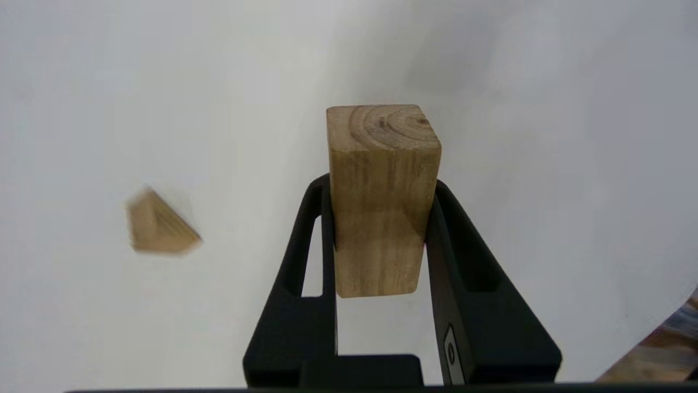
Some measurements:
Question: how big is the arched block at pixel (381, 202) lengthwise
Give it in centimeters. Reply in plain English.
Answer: Roughly 6.3 cm at its longest.

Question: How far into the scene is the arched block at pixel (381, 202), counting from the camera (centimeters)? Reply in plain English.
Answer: Its depth is about 9.8 cm.

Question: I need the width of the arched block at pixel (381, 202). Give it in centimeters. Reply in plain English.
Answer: Approximately 2.8 cm.

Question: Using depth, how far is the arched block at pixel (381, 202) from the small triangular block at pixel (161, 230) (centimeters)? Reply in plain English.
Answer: The distance is about 18.8 cm.

